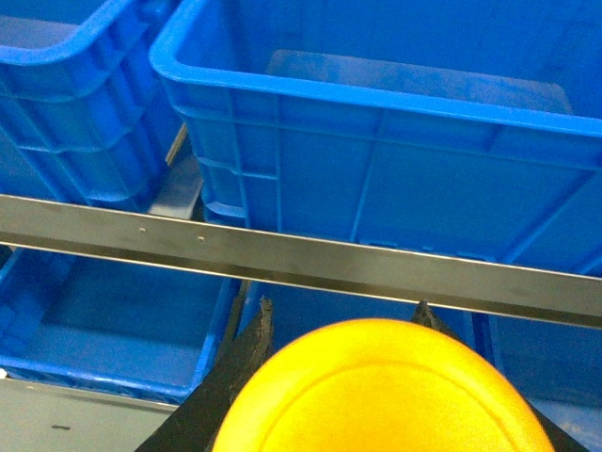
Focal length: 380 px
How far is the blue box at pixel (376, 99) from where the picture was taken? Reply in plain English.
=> Around 21.0 cm.
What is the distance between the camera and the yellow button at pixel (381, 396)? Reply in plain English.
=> I'd estimate 6.4 cm.
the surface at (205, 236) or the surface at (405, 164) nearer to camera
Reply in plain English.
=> The surface at (405, 164) is nearer.
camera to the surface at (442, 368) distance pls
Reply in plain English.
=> About 7.9 cm.
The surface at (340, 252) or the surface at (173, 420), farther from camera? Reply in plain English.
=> My answer is the surface at (340, 252).
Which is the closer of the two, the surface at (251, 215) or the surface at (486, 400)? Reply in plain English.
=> The surface at (486, 400) is closer to the camera.
